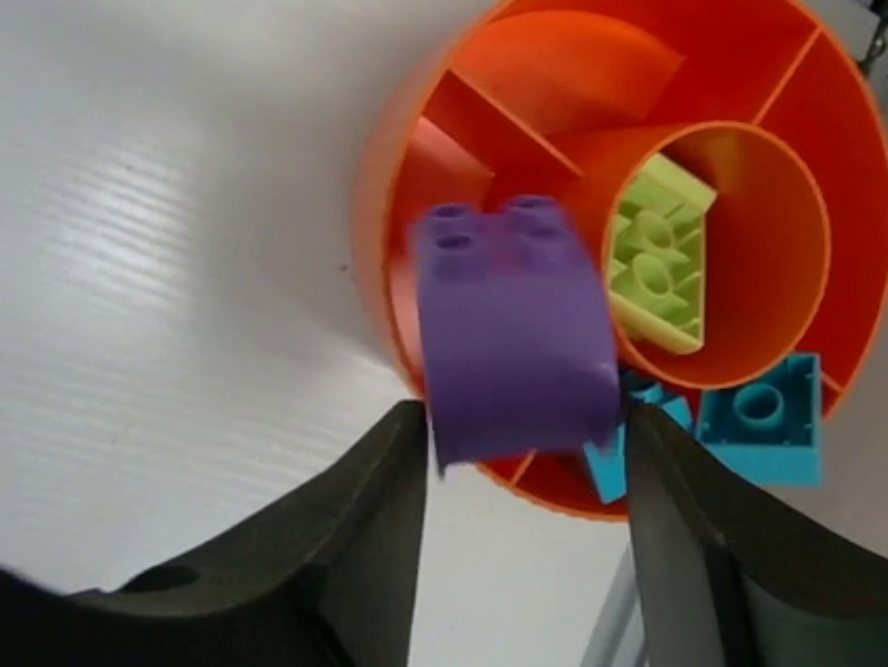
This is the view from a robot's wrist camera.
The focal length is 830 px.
Q1. If the purple lego near (513, 307) is dragged toward the blue lego near (762, 425), which side of the purple lego near (513, 307) trails, left or right?
A1. left

Q2. Were the blue lego near (762, 425) dragged directly away from the gripper, would it drift right or left in this view?
A2. right

Q3. Cropping away the half of the image without the part of the orange tub near (631, 55), which half would be kept, right or left?
A3. right

Q4. Which half of the frame is the better place to drop a tool that must not touch the part of the orange tub near (631, 55), right or left?
A4. left

